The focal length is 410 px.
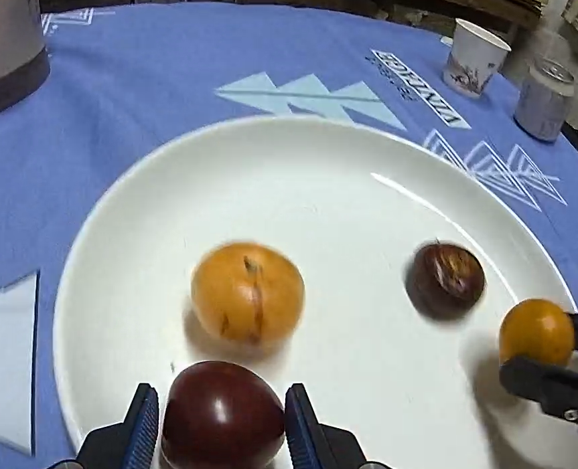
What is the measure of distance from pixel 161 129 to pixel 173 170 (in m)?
0.094

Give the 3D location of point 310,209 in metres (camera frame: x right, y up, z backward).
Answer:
(0.012, 0.014, -0.231)

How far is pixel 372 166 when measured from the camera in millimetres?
252

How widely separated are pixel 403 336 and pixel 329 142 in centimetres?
12.2

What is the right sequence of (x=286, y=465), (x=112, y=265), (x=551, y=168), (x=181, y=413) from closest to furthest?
(x=181, y=413) < (x=286, y=465) < (x=112, y=265) < (x=551, y=168)

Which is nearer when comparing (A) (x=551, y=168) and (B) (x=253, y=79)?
(B) (x=253, y=79)

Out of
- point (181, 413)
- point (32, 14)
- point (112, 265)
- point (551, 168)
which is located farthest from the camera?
point (551, 168)

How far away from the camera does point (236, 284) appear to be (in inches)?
5.60

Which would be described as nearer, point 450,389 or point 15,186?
point 450,389

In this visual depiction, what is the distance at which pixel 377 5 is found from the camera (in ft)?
4.116

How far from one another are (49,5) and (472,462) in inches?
55.00

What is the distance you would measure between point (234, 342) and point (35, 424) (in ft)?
0.289

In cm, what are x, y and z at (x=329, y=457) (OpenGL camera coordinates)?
(1.0, -4.8, -8.0)

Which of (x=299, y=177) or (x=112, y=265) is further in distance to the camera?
(x=299, y=177)

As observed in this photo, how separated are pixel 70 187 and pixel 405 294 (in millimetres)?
198

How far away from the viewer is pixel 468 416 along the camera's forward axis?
0.542 ft

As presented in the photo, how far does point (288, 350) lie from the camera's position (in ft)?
0.557

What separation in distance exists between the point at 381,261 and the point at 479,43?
0.349 metres

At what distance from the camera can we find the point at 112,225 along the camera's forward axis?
164 millimetres

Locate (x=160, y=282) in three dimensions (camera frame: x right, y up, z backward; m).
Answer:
(-0.056, -0.021, -0.173)

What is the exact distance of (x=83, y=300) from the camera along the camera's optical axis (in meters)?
0.137

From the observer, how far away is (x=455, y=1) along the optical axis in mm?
1185

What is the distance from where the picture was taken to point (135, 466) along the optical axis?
0.080 metres
